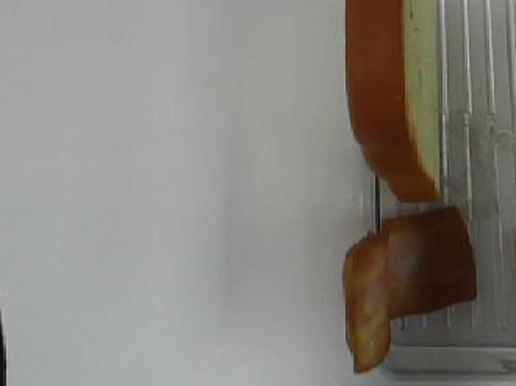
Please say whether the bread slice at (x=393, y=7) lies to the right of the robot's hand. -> Yes
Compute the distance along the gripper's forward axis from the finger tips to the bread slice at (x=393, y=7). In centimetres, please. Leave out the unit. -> 13.2
